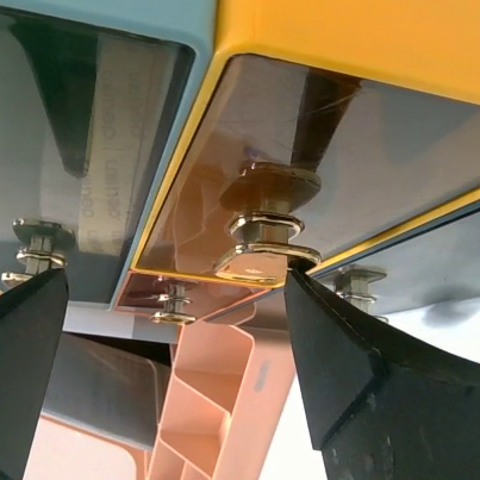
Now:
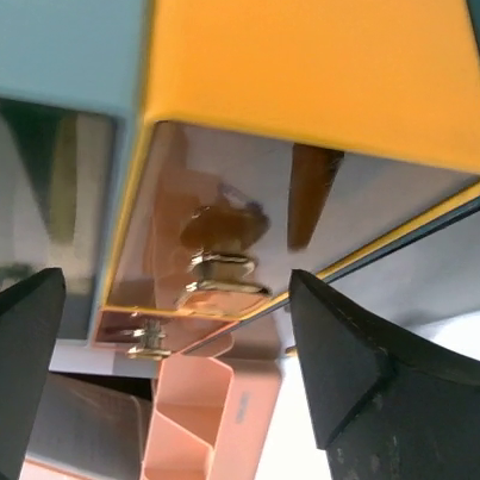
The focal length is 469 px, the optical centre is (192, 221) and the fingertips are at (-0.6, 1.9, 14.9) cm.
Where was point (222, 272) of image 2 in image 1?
[268, 235]
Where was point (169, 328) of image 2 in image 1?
[194, 294]
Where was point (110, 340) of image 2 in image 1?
[133, 304]
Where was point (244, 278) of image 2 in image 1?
[290, 241]
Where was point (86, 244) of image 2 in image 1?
[122, 202]
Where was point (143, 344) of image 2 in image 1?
[167, 309]
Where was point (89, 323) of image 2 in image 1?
[116, 286]
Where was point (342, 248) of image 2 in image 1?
[398, 213]
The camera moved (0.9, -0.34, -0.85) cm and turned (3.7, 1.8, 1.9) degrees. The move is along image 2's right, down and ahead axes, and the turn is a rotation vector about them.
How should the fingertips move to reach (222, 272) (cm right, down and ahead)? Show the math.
Match in image 1: (268, 235)
Lens distortion: small
Corrected for the turn = (268, 235) rotated by (-3.7, -1.8, -1.9) degrees = (254, 263)
Shift in x = 254 - 222 = 32 px
Pixels from centre = 254 - 192 = 62 px
Depth = (focal length × move right - pixels from centre × move ahead) / shift = (469 × 0.9 - 62 × (-0.85)) / 32 = (422.1 - (-52.7)) / 32 = 474.8 / 32 = 14.8 cm
Right of the camera = (x - centre x) × depth / focal length = (222 - 192) × 14.8 / 469 = 0.9 cm
Down from the camera = (y - centre y) × depth / focal length = (272 - 221) × 14.8 / 469 = 1.6 cm
From the fingertips = (right, down, depth) - fingertips = (0.9, 1.6, 14.8) - (-0.6, 1.9, 14.9) = (1.5, -0.3, -0.1) cm
Between the fingers? yes
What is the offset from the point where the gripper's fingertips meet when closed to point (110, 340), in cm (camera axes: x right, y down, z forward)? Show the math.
Match in image 1: (133, 304)
Lens distortion: small, but the parallax is too slight for a reliable depth
Estimated depth ≈ 31.8 cm
Right of the camera = (x - centre x) × depth / focal length = (110 - 192) × 31.8 / 469 = -5.6 cm
Down from the camera = (y - centre y) × depth / focal length = (340 - 221) × 31.8 / 469 = 8.1 cm
From the fingertips = (right, down, depth) - fingertips = (-5.6, 8.1, 31.8) - (-0.6, 1.9, 14.9) = (-5.0, 6.2, 16.9) cm
Between the fingers? no
